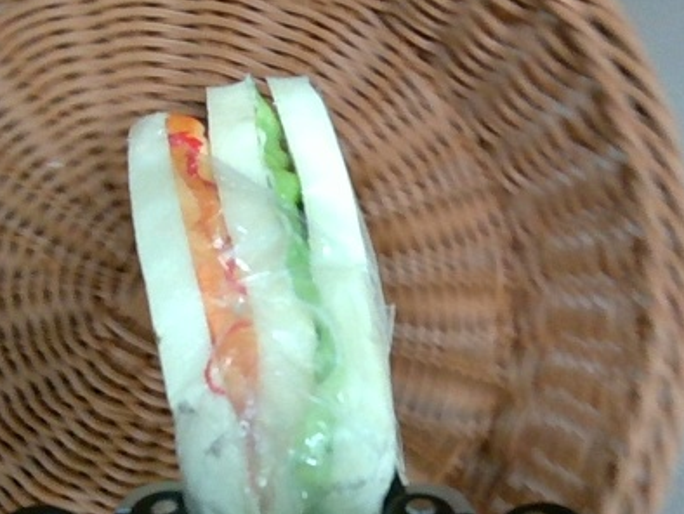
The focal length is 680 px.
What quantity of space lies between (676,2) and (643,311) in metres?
0.122

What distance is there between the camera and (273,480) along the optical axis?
0.416ft

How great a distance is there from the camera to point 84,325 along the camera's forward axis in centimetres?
21.5

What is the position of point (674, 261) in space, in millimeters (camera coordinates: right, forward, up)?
(89, 177, -1)

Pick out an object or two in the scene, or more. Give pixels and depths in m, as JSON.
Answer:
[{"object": "sandwich", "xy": [264, 358], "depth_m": 0.135}]

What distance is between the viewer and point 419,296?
0.217 m

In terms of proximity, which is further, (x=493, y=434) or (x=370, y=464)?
(x=493, y=434)

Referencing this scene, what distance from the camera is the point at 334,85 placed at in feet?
0.693

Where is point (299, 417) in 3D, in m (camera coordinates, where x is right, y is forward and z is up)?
(-0.008, 0.132, -0.031)

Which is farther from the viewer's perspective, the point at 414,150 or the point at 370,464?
the point at 414,150

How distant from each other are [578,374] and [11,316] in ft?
0.578

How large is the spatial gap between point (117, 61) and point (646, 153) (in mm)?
156

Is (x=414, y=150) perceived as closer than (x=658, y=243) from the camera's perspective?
No

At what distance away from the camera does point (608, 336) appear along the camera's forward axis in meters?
0.191

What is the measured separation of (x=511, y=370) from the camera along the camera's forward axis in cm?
22.1

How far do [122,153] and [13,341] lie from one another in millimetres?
69

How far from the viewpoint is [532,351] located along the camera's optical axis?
216mm

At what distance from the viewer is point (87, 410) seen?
0.218 m
